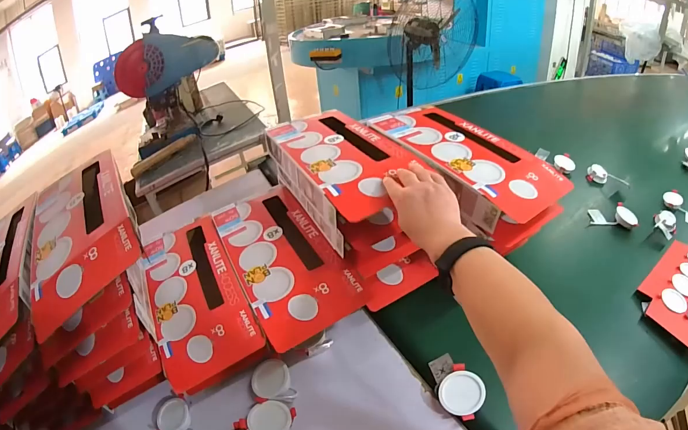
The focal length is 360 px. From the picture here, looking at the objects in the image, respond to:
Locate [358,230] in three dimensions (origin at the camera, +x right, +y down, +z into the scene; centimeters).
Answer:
(2.4, 2.6, 57.5)

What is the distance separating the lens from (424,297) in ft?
2.044

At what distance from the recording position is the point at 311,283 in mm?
577

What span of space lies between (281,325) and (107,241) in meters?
0.289

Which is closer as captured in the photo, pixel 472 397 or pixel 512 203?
pixel 472 397

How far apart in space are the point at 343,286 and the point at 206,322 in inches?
9.43

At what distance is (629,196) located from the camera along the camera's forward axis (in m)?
0.899

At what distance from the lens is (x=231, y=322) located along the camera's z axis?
1.771 ft

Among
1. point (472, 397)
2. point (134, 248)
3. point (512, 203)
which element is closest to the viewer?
point (134, 248)

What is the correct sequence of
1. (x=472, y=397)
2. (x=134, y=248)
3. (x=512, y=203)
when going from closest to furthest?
(x=134, y=248) < (x=472, y=397) < (x=512, y=203)

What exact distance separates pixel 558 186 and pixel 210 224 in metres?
0.693

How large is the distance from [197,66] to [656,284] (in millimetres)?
1714

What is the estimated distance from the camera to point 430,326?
59.5 centimetres

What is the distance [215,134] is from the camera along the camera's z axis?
143.6cm

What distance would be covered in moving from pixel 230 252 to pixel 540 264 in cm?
66.5

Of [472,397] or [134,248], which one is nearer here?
[134,248]

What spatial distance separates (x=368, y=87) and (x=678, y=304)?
2.252 metres

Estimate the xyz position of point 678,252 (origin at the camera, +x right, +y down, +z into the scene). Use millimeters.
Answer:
(867, 66, 629)

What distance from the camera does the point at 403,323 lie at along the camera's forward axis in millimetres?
615

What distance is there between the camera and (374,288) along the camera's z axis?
24.89 inches

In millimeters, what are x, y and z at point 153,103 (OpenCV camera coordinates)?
(-890, -528, 1421)

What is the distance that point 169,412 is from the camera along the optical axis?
0.510 m
